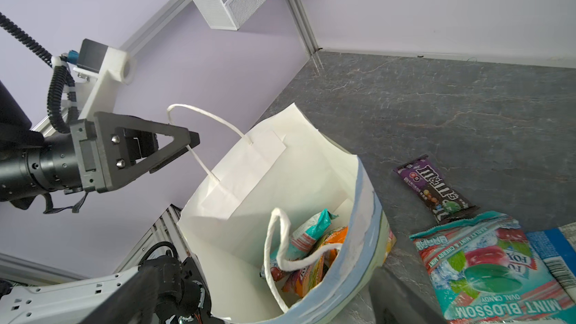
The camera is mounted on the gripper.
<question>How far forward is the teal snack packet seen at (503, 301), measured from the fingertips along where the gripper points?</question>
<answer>roughly 0.109m</answer>
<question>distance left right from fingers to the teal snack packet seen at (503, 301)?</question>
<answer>0.284m to the right</answer>
